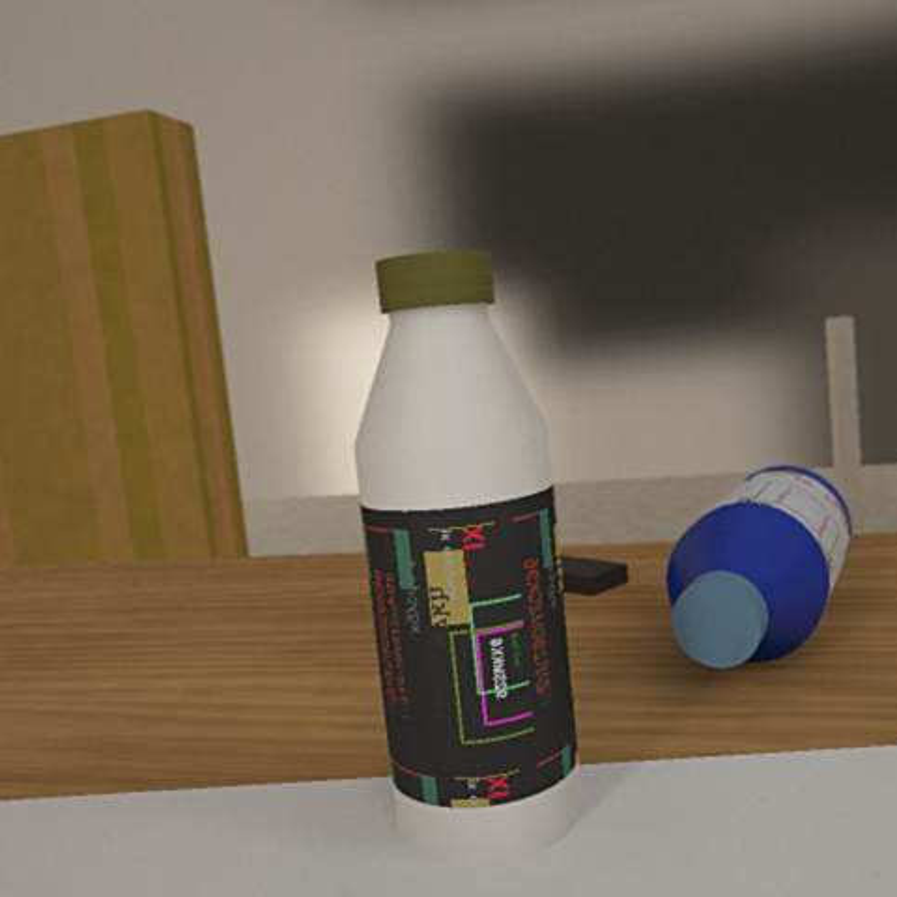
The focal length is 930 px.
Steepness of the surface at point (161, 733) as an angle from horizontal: 0°
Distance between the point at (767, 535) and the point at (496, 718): 0.15 m
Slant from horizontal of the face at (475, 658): 90°
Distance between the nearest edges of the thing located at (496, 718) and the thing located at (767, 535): 0.06 m
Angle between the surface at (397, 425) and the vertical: 23°
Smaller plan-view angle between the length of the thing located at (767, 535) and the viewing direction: 30°
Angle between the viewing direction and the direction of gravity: 84°
